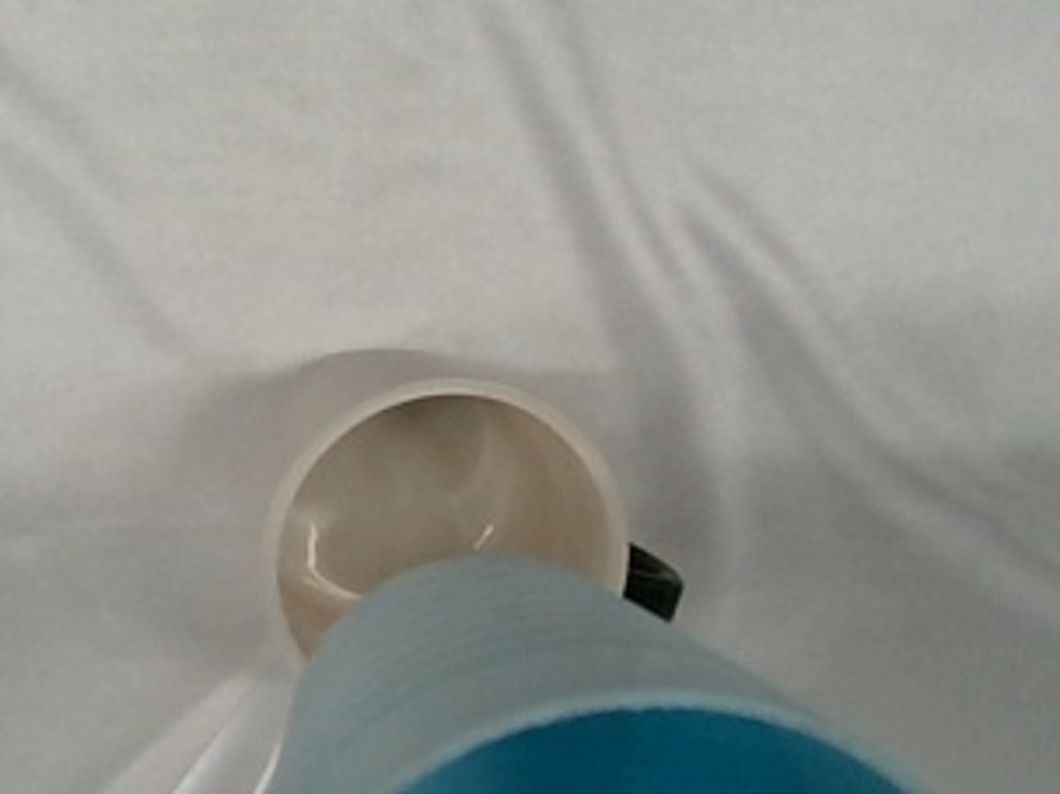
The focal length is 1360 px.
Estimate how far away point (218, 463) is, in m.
0.413
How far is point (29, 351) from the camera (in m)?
0.398
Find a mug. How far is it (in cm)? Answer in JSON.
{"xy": [446, 508], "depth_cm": 42.8}
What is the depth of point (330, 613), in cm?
42.7
